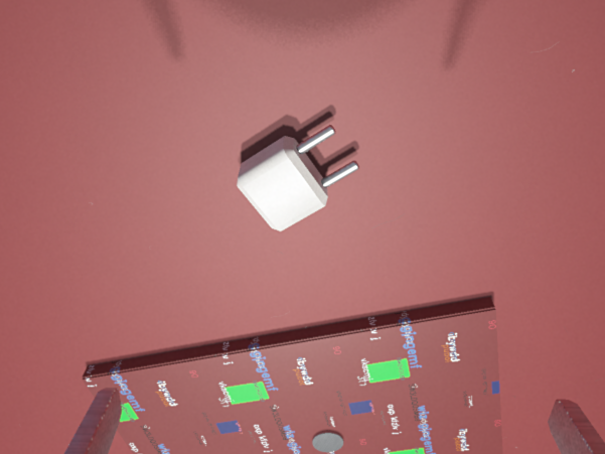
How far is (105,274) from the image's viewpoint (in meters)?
0.258

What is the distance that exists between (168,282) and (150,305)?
20 millimetres

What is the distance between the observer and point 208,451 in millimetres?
323

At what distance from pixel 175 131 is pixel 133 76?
0.090ft

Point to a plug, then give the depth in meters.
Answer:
(288, 180), 0.208 meters

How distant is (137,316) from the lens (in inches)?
10.78

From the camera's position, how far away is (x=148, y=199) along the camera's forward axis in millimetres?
235

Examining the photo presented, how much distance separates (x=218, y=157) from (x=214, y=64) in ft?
0.132

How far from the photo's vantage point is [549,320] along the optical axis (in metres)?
0.274

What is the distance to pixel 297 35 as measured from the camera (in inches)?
7.71

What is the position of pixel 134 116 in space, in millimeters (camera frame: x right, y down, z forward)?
(-71, -47, 213)

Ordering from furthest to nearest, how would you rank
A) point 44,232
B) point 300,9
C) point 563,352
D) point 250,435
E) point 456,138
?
point 250,435
point 563,352
point 44,232
point 456,138
point 300,9

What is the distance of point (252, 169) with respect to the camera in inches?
8.19

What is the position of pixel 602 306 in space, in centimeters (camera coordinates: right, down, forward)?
(15.8, 4.2, 26.8)

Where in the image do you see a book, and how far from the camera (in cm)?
[316,385], 28.9 cm

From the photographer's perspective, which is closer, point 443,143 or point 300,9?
point 300,9

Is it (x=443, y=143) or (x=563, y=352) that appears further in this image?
(x=563, y=352)

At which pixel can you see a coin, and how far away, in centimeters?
(327, 441), 31.3 centimeters

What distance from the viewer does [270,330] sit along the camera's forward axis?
0.279 m

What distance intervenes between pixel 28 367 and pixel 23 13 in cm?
20.1
